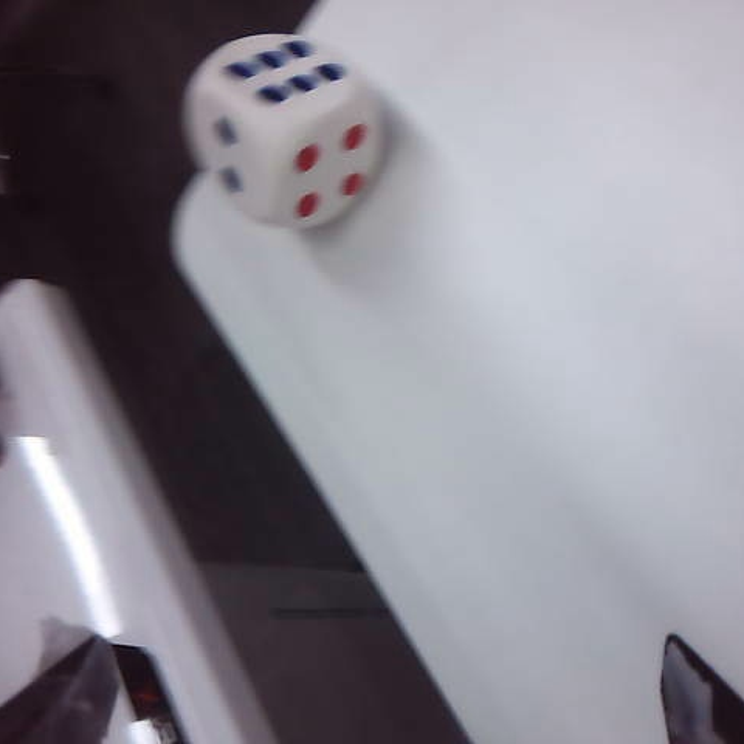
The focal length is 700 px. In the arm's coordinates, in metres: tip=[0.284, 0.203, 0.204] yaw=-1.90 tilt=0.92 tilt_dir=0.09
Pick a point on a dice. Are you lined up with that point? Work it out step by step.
Dice: pixel (285, 127)
Going straight down, the gripper lands at: (711, 594)
Error right in the image ≈ -0.178 m
Error up in the image ≈ 0.228 m
Image right, in the arm's axes = (cos(yaw), sin(yaw)) = (cos(-1.90), sin(-1.90)) = (-0.323, -0.946)
Image up, in the arm's axes = (-sin(yaw), cos(yaw)) = (0.946, -0.323)
Move = error right * image right + error up * image up = -0.178 * (-0.323, -0.946) + 0.228 * (0.946, -0.323) = (0.273, 0.095) m
Target = tip + move = (0.284, 0.203) + (0.273, 0.095) = (0.557, 0.298) m
Distance to move = sqrt(0.273^2 + 0.095^2) = 0.289 m
Lined up (within 0.02 m)? 0.289 >= 0.02, so no
